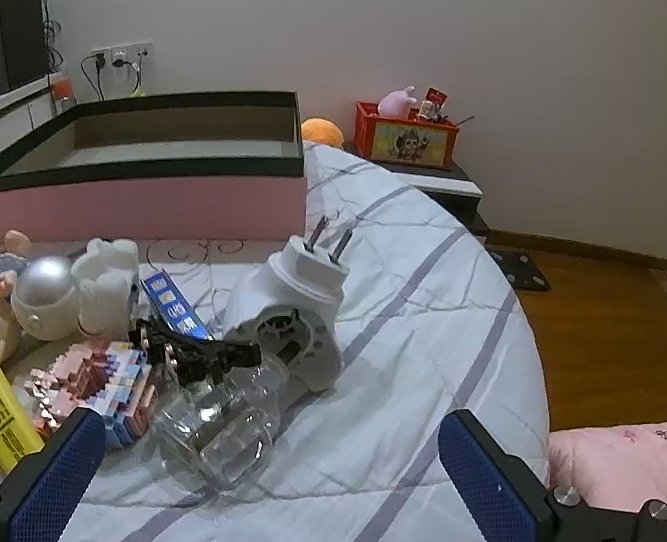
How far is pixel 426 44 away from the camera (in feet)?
4.126

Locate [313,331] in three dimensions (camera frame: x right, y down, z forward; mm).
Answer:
(-8, 25, 165)

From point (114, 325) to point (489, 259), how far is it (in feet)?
0.829

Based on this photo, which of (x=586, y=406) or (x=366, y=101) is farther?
(x=366, y=101)

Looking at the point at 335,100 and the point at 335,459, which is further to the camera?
the point at 335,100

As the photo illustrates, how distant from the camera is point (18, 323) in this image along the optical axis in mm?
159

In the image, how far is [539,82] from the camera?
52.98 inches

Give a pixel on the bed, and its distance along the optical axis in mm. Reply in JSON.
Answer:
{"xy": [407, 310], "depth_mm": 222}

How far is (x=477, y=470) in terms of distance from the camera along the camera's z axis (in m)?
0.090

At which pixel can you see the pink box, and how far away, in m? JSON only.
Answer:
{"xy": [136, 200], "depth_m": 0.240}

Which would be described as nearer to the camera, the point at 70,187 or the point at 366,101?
the point at 70,187

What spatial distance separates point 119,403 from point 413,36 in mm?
1472

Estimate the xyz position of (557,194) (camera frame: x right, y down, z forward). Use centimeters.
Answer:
(107.2, -37.0, 165.5)

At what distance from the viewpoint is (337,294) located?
168 mm

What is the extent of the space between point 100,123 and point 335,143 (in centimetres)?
83.6

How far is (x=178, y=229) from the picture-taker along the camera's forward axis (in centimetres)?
25.6

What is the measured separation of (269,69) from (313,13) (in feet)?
0.850

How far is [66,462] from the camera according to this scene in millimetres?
71

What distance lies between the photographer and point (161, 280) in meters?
0.200
